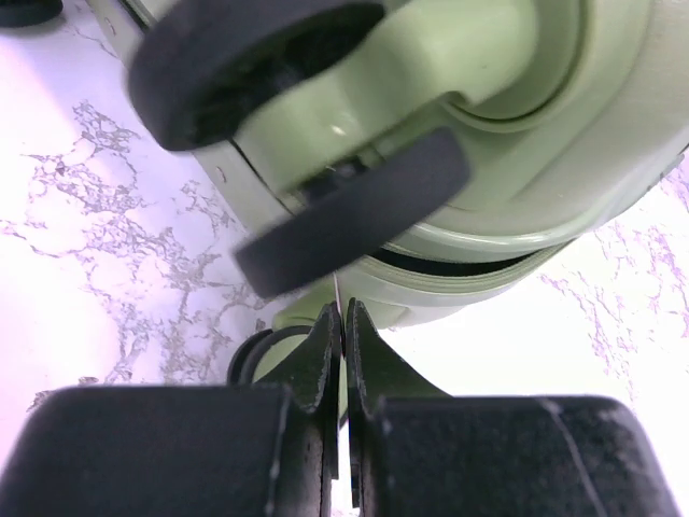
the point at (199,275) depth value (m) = 0.253
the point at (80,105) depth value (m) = 0.283
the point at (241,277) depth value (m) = 0.258
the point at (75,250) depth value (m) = 0.242
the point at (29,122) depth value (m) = 0.270
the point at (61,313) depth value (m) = 0.227
